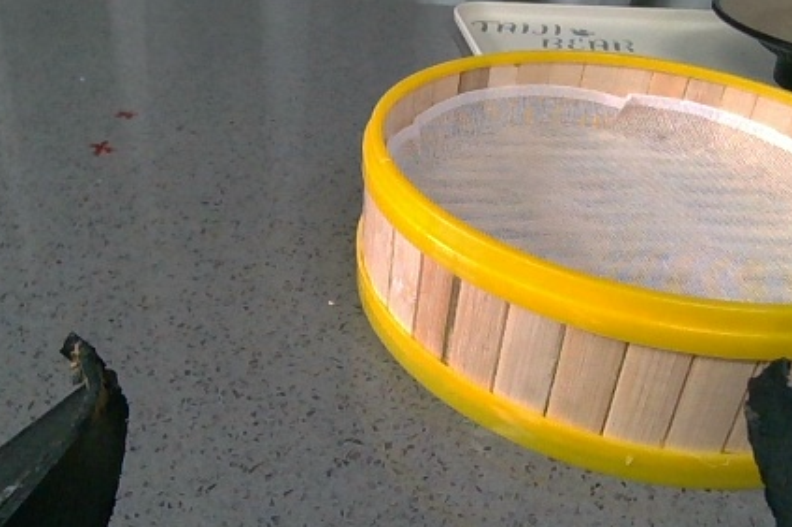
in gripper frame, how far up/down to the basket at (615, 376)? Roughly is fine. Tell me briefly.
It's 7 cm down.
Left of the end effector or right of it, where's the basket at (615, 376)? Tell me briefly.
I'm going with right.
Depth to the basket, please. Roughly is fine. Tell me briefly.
Roughly 22 cm.
